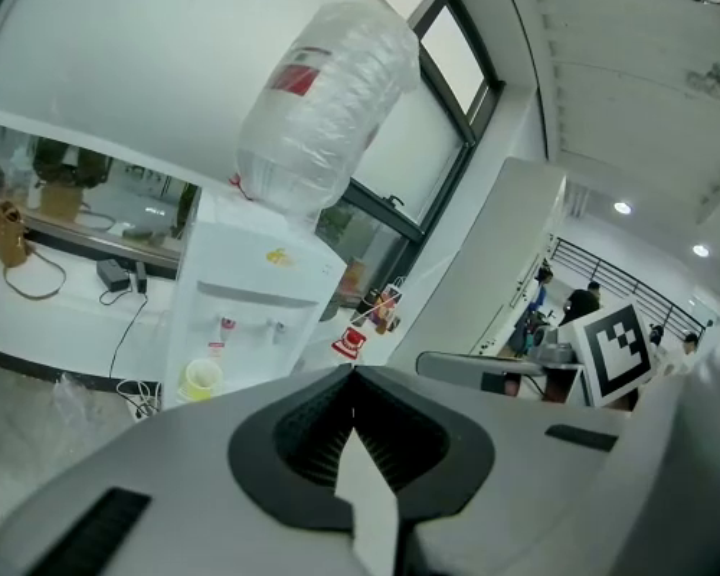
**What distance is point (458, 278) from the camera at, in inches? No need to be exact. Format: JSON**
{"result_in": 55}

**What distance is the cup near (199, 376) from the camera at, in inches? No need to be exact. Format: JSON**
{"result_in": 15}

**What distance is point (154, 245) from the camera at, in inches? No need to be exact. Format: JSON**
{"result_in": 30}

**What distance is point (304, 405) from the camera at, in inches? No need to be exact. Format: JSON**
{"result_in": 3}

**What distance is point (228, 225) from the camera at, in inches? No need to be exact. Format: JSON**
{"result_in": 11}

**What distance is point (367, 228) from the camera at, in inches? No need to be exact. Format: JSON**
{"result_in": 53}

